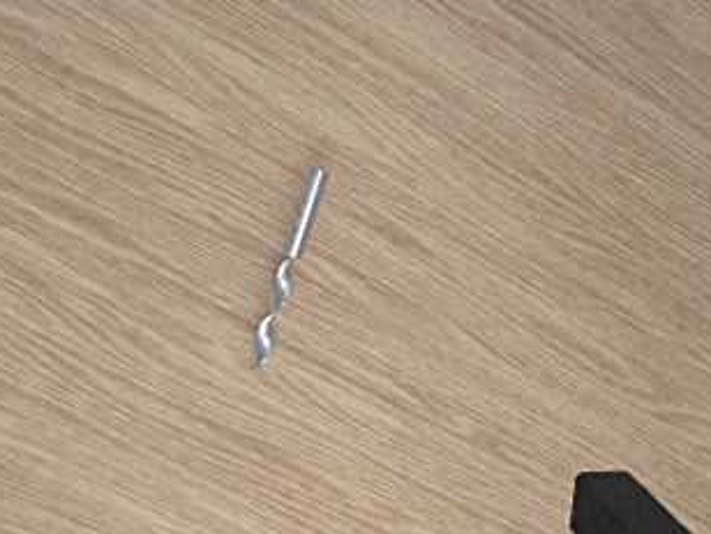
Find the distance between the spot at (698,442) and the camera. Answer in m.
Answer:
0.463 metres
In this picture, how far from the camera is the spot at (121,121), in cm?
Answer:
31.0 centimetres
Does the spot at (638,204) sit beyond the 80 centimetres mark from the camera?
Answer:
no
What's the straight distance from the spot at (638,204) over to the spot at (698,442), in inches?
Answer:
5.9 inches
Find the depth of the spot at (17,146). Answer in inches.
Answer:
11.5 inches
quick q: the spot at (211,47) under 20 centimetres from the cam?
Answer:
no
